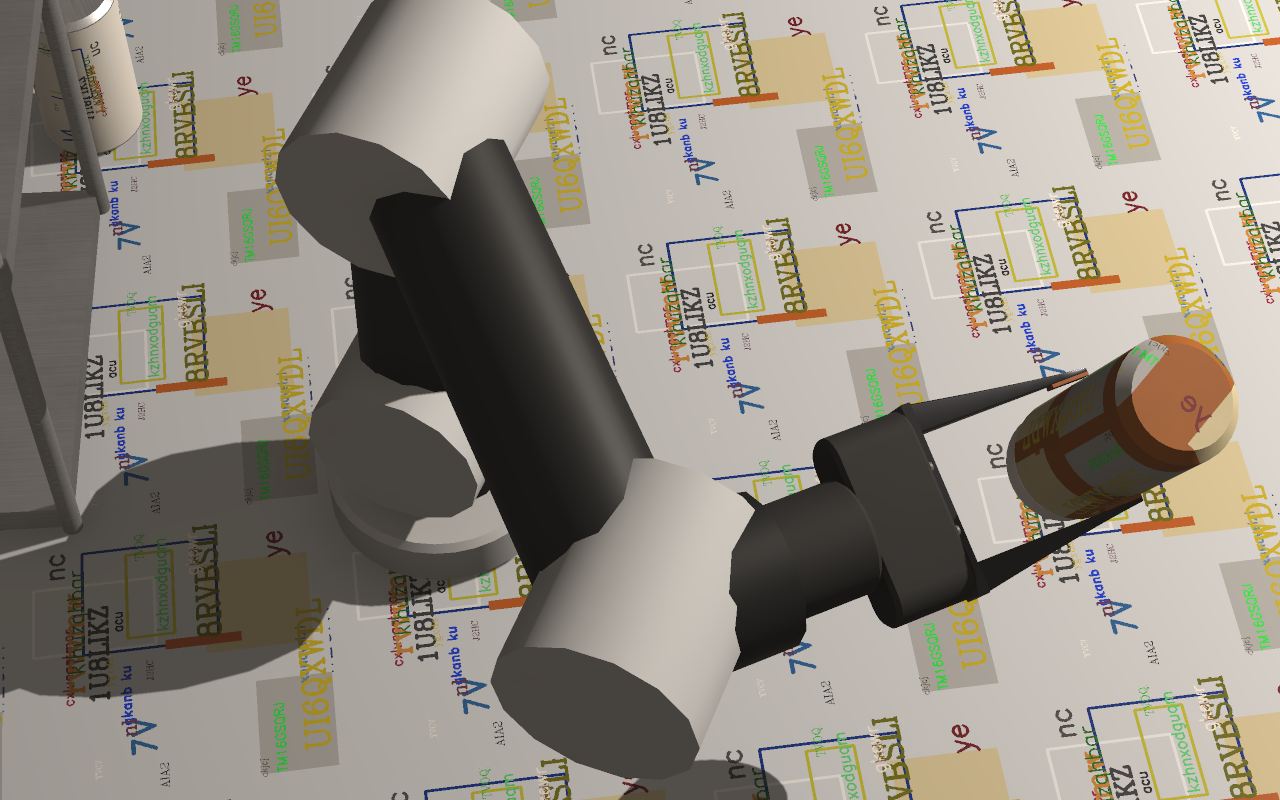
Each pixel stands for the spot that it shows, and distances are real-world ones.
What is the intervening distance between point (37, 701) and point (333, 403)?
0.25 m

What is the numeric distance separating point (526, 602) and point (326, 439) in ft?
1.05

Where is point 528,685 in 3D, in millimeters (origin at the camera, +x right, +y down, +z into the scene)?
(-52, 133, 1318)

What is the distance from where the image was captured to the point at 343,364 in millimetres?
1607

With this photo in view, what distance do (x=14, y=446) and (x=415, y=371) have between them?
306mm

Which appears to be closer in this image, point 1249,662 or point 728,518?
point 728,518

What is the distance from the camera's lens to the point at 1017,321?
1787 millimetres

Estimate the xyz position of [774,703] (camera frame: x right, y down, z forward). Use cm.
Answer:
(7.7, 17.4, 162.0)

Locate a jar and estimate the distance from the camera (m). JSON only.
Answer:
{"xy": [1123, 429], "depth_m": 1.364}

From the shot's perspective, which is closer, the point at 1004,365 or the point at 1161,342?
the point at 1161,342

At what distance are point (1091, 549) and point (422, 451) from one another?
1.336ft

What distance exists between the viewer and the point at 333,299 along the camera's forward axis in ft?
5.93

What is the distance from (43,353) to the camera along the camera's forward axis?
69.35 inches

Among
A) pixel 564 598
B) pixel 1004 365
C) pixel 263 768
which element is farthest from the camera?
pixel 1004 365

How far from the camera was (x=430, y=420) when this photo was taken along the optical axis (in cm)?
156.3

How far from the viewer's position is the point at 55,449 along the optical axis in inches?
64.37

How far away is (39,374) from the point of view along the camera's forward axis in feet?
5.75

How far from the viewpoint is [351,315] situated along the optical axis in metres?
1.80
